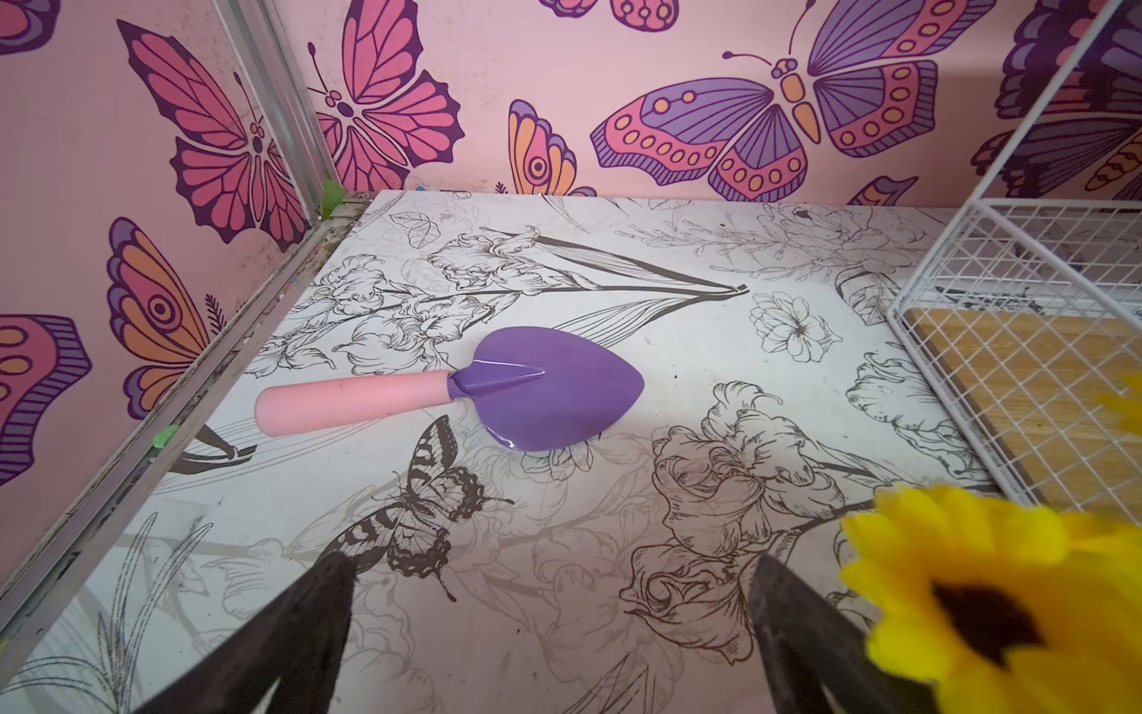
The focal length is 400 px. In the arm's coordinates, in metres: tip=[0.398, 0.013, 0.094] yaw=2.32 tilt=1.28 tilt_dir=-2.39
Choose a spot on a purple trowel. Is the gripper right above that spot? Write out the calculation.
Purple trowel: at (549, 388)
Spot straight below the gripper: (554, 659)
Error right in the image ≈ -0.003 m
Error up in the image ≈ 0.109 m
Image right, in the arm's axes = (cos(yaw), sin(yaw)) = (cos(2.32), sin(2.32)) = (-0.681, 0.732)
Image up, in the arm's axes = (-sin(yaw), cos(yaw)) = (-0.732, -0.681)
Move = error right × image right + error up × image up = -0.003 × (-0.681, 0.732) + 0.109 × (-0.732, -0.681) = (-0.078, -0.076) m
New position = tip + move = (0.398, 0.013) + (-0.078, -0.076) = (0.320, -0.063) m
Length of the move = √((-0.078)² + (-0.076)²) = 0.109 m
Lined up (within 0.02 m)? 0.109 ≥ 0.02, so no
